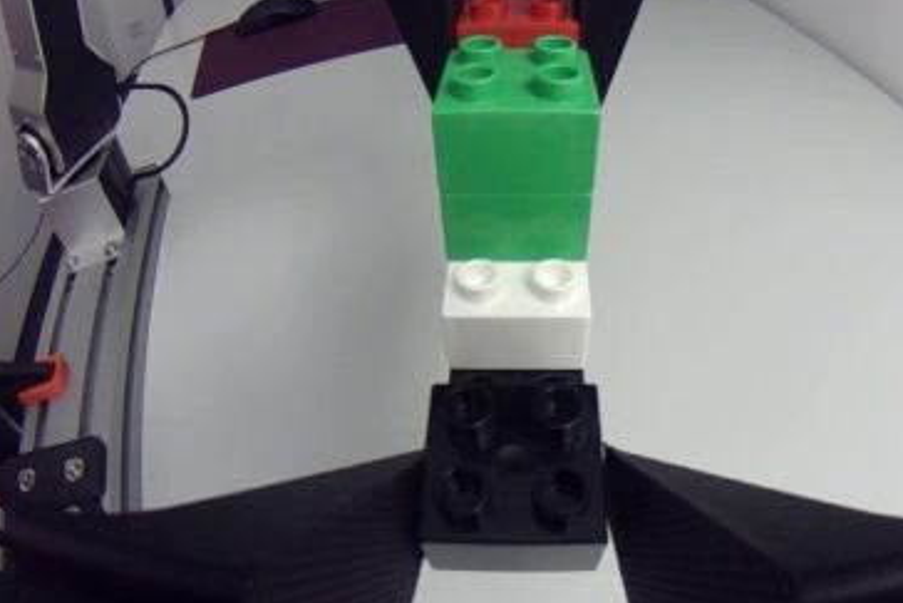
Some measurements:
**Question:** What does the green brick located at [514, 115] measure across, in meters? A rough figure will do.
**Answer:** 0.03 meters

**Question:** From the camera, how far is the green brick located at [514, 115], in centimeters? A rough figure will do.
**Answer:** 10 centimeters

